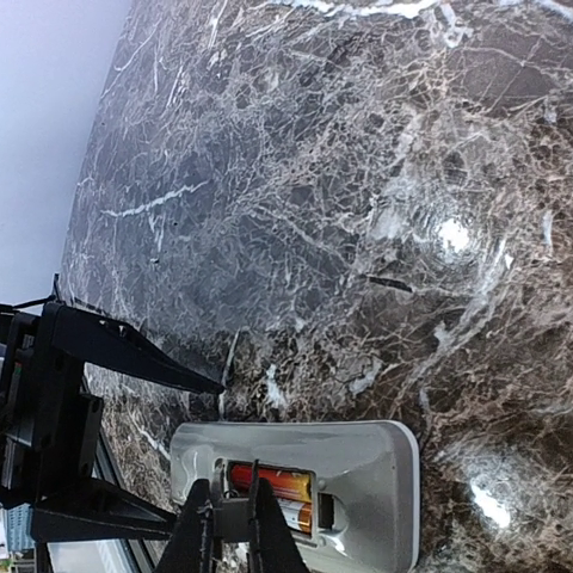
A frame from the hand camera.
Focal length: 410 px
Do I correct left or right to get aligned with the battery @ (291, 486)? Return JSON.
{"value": "right"}

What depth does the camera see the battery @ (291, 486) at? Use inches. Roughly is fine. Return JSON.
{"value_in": 5}

